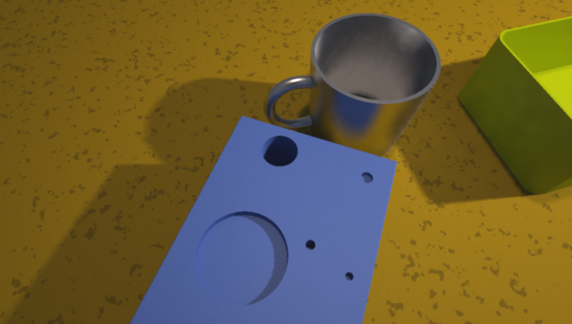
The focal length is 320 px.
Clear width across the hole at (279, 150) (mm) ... 25
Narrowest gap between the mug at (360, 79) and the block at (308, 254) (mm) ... 22
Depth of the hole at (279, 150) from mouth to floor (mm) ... 39
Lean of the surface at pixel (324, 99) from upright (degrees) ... 2
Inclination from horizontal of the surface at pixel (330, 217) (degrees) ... 0
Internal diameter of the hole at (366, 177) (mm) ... 8
